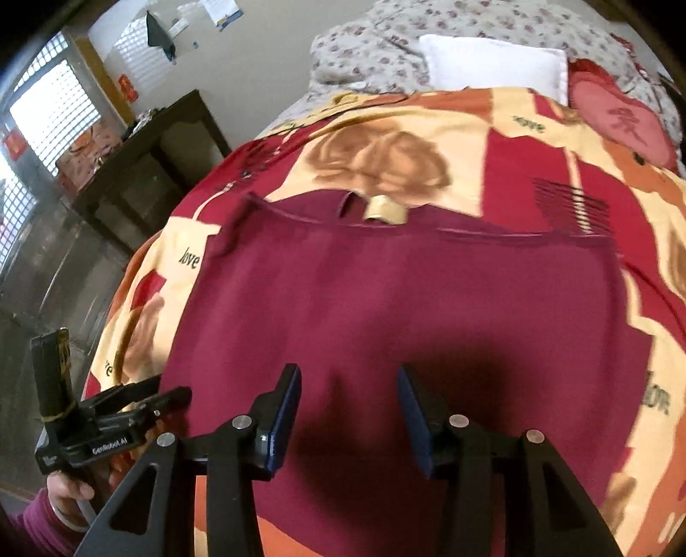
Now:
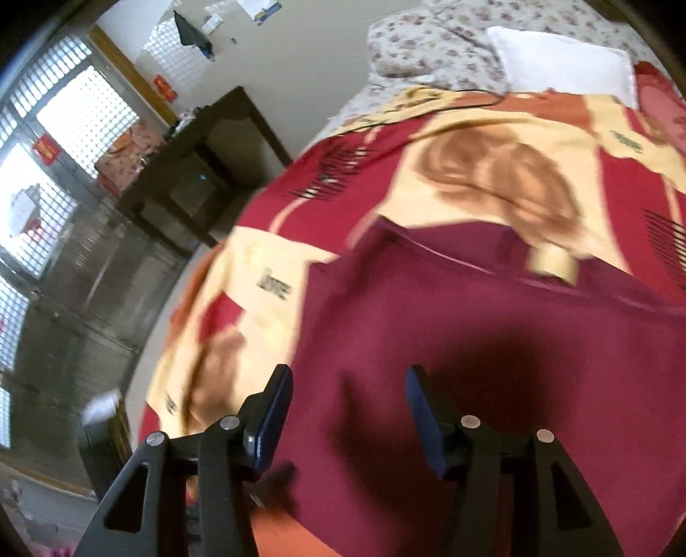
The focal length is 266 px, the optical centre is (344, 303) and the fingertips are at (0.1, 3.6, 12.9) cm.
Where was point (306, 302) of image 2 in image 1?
[201, 265]
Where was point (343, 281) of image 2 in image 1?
[221, 244]
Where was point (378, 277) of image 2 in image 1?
[247, 238]
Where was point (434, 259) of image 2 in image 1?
[284, 218]
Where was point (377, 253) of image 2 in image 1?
[244, 219]
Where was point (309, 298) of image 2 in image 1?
[203, 262]
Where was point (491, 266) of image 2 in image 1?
[326, 218]
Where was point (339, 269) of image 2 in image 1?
[220, 235]
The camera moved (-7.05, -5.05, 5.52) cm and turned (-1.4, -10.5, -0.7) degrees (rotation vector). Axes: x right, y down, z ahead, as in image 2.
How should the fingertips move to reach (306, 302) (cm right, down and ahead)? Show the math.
Same point in image 1: (201, 265)
Lens distortion: too large to triangulate
Depth by eye ≈ 21.0 cm
Right of the camera = (x - centre x) · depth / focal length = (306 - 344) · 21.0 / 266 = -3.0 cm
Down from the camera = (y - centre y) · depth / focal length = (302 - 303) · 21.0 / 266 = -0.1 cm
Offset = (right, down, depth) - fingertips = (-3.0, -0.1, 21.0) - (0.1, 3.6, 12.9) = (-3.1, -3.7, 8.1) cm
Between the fingers? no
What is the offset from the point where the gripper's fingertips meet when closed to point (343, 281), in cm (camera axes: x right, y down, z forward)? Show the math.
Same point in image 1: (221, 244)
Lens distortion: too large to triangulate
Depth by eye ≈ 19.7 cm
Right of the camera = (x - centre x) · depth / focal length = (343 - 344) · 19.7 / 266 = -0.1 cm
Down from the camera = (y - centre y) · depth / focal length = (281 - 303) · 19.7 / 266 = -1.6 cm
Offset = (right, down, depth) - fingertips = (-0.1, -1.6, 19.7) - (0.1, 3.6, 12.9) = (-0.2, -5.2, 6.8) cm
Between the fingers? no
